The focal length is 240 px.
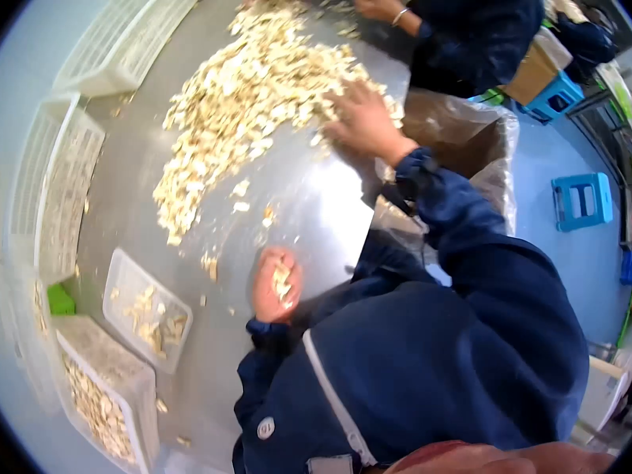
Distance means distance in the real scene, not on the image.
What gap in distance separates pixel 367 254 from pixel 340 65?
0.41 m

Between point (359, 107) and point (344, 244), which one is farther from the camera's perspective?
point (344, 244)

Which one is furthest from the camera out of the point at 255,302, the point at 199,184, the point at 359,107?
the point at 199,184

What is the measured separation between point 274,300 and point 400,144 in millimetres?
320

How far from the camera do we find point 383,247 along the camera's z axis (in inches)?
21.32

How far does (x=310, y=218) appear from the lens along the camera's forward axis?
435mm

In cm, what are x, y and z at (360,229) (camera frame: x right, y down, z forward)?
(8.0, -1.3, 43.3)

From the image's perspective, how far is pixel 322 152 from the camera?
0.43 m

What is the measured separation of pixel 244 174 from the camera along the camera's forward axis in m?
0.44

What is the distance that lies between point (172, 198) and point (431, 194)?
479 mm

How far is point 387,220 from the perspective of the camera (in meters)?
0.53

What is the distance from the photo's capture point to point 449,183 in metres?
0.31

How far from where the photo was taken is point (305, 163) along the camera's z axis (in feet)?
1.43

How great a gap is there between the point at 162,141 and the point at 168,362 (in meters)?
0.51

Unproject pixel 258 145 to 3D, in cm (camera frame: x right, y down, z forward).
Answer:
(-11.2, -17.5, 43.6)

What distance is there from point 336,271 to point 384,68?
466 millimetres

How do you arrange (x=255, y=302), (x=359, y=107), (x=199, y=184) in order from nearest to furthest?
(x=359, y=107)
(x=255, y=302)
(x=199, y=184)

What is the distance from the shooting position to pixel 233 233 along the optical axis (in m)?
0.44

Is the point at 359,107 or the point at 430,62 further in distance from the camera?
the point at 430,62

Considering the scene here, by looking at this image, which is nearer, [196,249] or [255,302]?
[255,302]

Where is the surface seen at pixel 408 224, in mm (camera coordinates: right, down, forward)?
(214, -27, 536)

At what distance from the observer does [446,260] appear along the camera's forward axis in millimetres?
321

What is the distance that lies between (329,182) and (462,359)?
1.169ft
